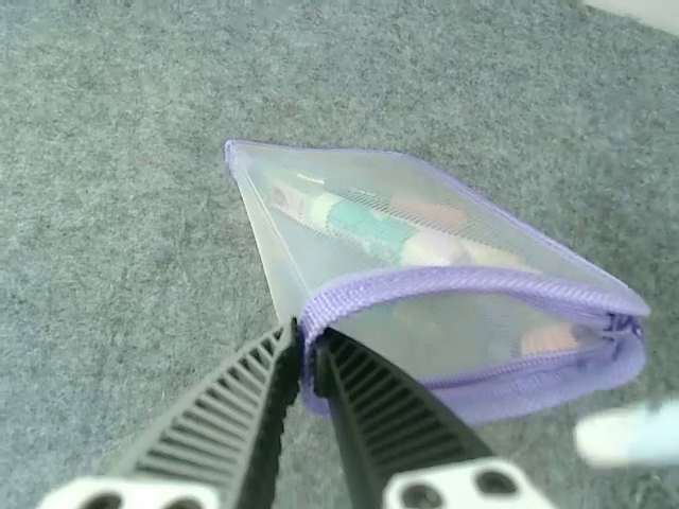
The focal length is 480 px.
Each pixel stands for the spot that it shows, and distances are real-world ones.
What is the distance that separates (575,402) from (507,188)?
0.148m

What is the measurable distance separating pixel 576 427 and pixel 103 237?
12.18 inches

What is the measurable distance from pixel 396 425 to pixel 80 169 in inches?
10.43

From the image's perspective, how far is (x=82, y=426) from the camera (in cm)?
25.0

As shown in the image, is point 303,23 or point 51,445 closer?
point 51,445

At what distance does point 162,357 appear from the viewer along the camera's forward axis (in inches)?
10.45

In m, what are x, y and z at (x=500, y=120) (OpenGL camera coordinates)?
(0.120, 0.099, -0.353)

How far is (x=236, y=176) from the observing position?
301mm

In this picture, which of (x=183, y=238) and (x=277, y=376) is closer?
(x=277, y=376)

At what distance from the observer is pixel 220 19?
0.329 m

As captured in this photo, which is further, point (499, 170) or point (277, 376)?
point (499, 170)

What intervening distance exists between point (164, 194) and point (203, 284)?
60 mm

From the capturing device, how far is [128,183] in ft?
0.941

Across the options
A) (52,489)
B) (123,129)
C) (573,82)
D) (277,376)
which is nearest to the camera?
(277,376)

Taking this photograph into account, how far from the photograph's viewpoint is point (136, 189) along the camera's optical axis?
287 millimetres

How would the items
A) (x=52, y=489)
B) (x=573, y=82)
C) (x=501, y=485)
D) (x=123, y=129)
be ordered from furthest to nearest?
(x=573, y=82) > (x=123, y=129) > (x=52, y=489) > (x=501, y=485)

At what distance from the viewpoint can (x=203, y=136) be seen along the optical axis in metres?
0.304

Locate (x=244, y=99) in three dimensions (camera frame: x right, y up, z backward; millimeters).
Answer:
(-61, 103, -317)

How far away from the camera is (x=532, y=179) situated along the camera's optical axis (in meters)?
0.345

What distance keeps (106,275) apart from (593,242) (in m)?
0.320

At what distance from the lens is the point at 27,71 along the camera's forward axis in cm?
29.4

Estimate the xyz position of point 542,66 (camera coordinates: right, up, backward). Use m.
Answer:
(0.160, 0.147, -0.375)

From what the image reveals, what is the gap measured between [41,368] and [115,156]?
12.7 cm
